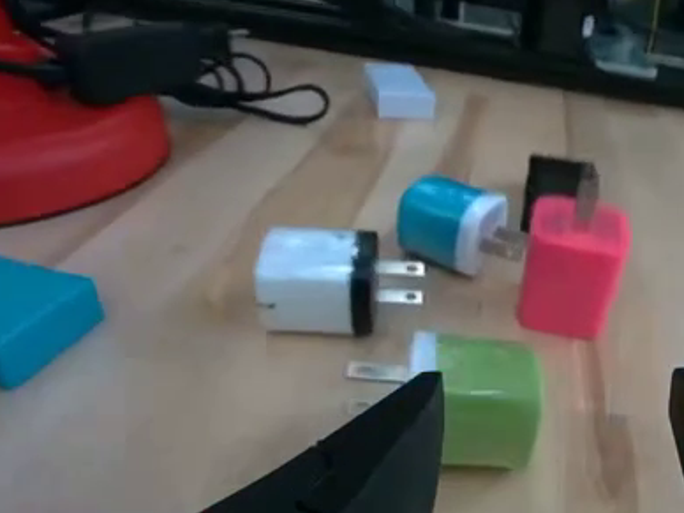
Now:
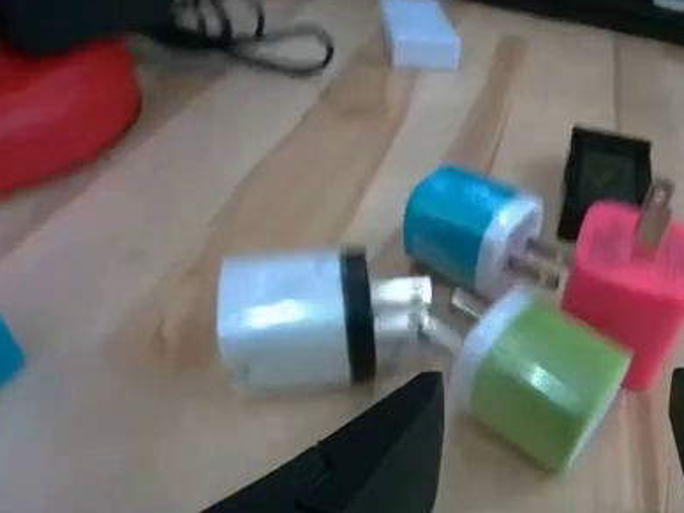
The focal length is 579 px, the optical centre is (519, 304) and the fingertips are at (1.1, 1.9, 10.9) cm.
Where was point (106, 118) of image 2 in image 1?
[148, 154]
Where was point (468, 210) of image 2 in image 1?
[447, 203]
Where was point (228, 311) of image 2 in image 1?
[269, 264]
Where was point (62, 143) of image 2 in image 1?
[117, 169]
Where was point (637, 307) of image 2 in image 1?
[579, 262]
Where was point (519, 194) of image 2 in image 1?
[487, 192]
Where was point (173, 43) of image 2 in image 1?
[194, 102]
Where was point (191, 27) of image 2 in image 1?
[211, 84]
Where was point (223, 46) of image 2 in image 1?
[235, 103]
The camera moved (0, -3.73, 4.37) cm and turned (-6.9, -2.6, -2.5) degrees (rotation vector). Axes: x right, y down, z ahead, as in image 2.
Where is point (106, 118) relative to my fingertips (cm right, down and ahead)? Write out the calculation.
Same point in image 1: (148, 154)
Lens distortion: small
Corrected for the turn = (148, 154) rotated by (6.9, 2.6, 2.5) degrees = (178, 66)
Parallax in x = 178 − 106 = 72 px
Pixels from centre = 178 − 519 = -341 px
Depth = (focal length × move right − pixels from centre × move ahead) / parallax = (579 × 0 − (-341) × 4.37) / 72 = (0 − (-1490.17)) / 72 = 1490.17 / 72 = 20.7 cm
Right of the camera ≈ -15.0 cm
Down from the camera ≈ -6.7 cm
Offset = (right, down, depth) − fingertips = (-15.0, -6.7, 20.7) − (1.1, 1.9, 10.9) = (-16.1, -8.6, 9.8) cm
Is that point where the fingertips would close? no
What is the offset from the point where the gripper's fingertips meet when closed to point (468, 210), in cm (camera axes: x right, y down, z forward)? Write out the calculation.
Same point in image 1: (447, 203)
Lens distortion: small
Corrected for the turn = (447, 203) rotated by (6.9, 2.6, 2.5) degrees = (478, 127)
Parallax in y = 127 − 210 = -83 px
Pixels from centre = 127 − 304 = -177 px
Depth = (focal length × move down − pixels from centre × move ahead) / parallax = (579 × (-3.73) − (-177) × 4.37) / (-83) = (-2159.67 − (-773.49)) / (-83) = -1386.18 / (-83) = 16.7 cm
Right of the camera = (x − centre x) × depth / focal length = (468 − 519) × 16.7 / 579 = -1.5 cm
Down from the camera = (y − centre y) × depth / focal length = (210 − 304) × 16.7 / 579 = -2.7 cm
Offset = (right, down, depth) − fingertips = (-1.5, -2.7, 16.7) − (1.1, 1.9, 10.9) = (-2.6, -4.6, 5.8) cm
Is that point where the fingertips would close? no
